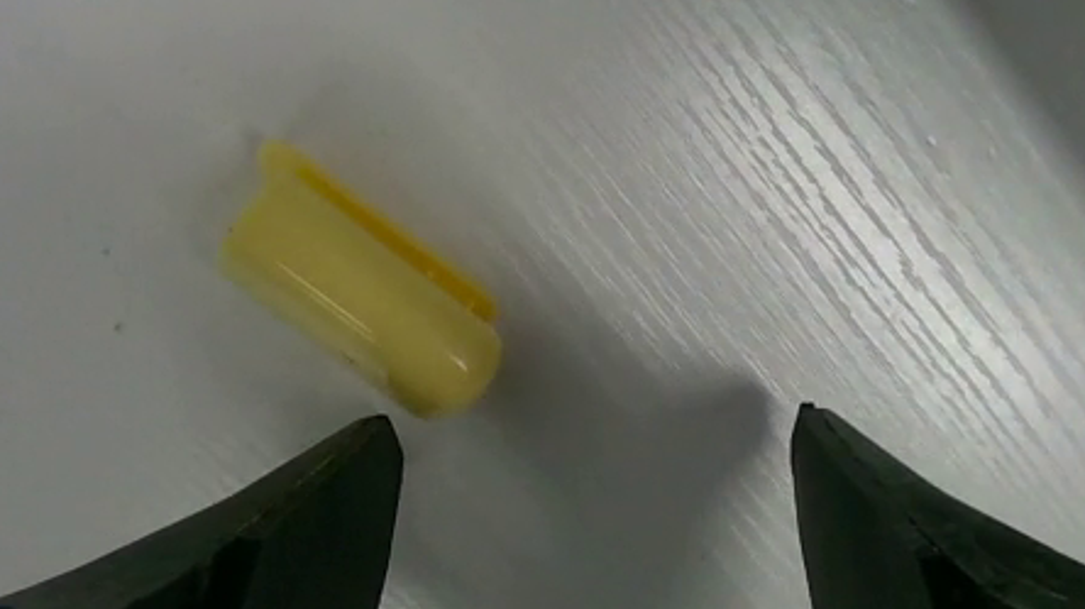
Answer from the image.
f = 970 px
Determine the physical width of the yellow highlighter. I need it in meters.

That'd be about 0.021 metres.

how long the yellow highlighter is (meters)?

0.040 metres, roughly.

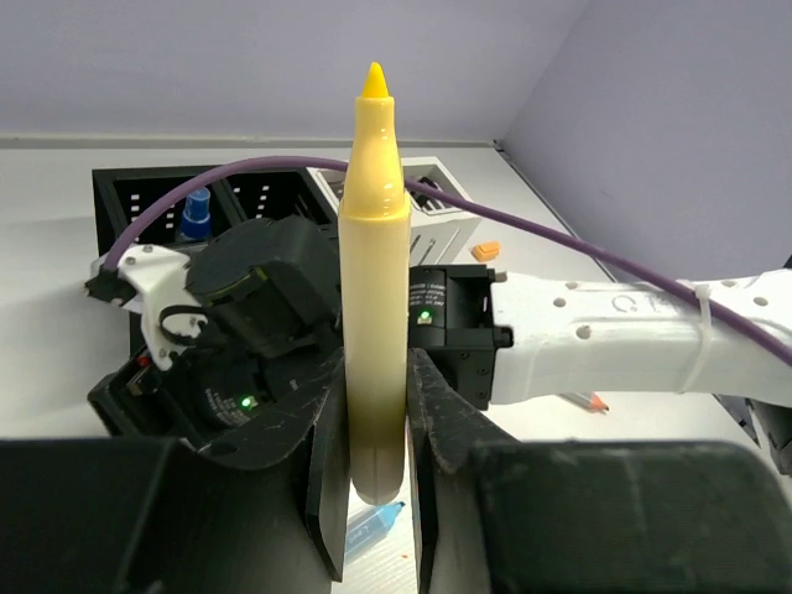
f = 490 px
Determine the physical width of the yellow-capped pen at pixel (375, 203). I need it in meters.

That'd be about 0.014 metres.

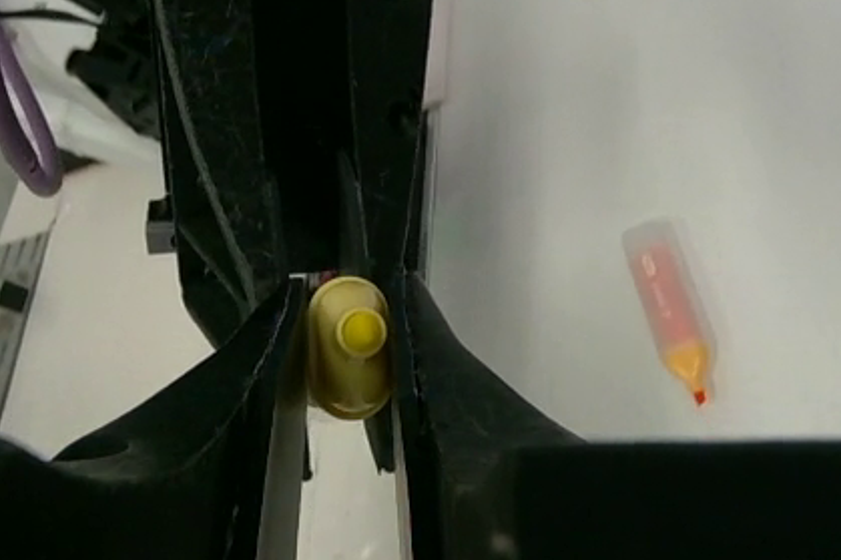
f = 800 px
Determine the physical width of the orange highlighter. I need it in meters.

That'd be about 0.027 metres.

